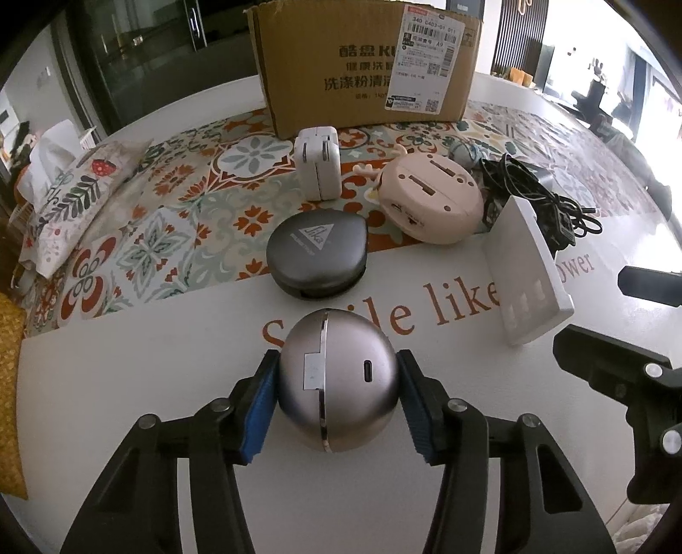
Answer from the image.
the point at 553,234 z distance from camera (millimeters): 119
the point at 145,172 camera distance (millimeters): 241
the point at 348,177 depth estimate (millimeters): 200
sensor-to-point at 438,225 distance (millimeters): 137
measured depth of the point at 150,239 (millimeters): 179
